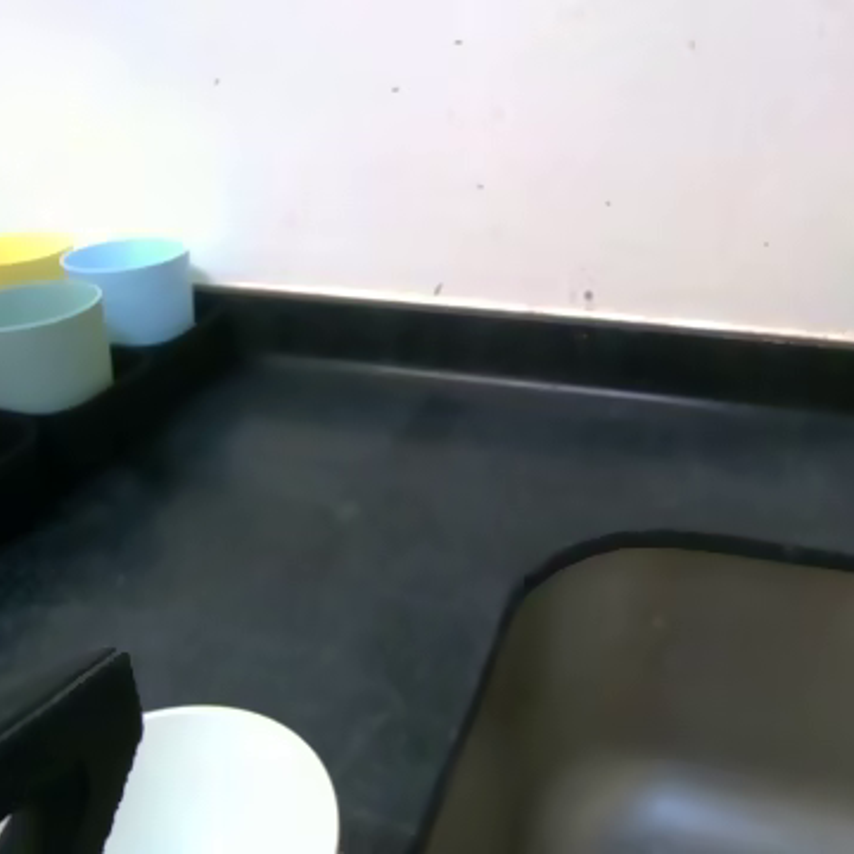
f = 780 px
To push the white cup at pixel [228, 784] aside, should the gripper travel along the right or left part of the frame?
left
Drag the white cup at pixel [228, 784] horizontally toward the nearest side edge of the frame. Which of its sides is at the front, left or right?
left
